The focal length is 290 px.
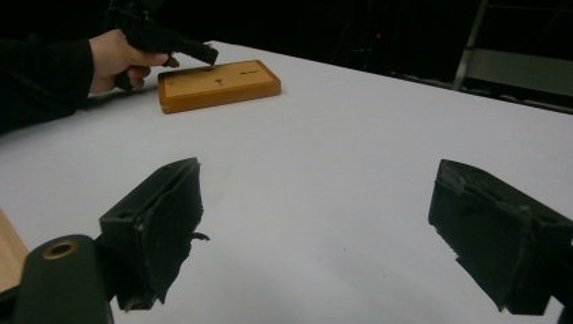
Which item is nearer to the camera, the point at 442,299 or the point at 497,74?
the point at 442,299

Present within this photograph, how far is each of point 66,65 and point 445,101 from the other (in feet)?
1.65

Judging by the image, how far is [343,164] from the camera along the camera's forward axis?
0.968 ft

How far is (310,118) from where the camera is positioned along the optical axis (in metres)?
0.38

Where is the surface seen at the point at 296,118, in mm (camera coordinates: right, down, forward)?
(14, -56, 380)

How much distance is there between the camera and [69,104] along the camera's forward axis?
38.9 centimetres

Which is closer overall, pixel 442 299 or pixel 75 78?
pixel 442 299

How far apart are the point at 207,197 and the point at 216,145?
0.09 meters

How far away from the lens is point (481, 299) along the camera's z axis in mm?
178

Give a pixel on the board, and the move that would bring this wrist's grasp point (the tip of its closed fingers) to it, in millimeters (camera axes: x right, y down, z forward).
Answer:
[219, 84], offset (-105, -119, 314)

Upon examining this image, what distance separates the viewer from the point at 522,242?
0.06m

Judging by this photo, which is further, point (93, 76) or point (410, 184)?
point (93, 76)

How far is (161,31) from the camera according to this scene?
1.289 ft

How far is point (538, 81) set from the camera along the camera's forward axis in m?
1.43

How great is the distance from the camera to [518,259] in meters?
0.06

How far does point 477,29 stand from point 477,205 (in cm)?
182.7

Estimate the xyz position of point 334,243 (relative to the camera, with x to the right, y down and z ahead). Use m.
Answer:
(0.036, 0.060, 0.215)

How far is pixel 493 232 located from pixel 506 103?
432mm
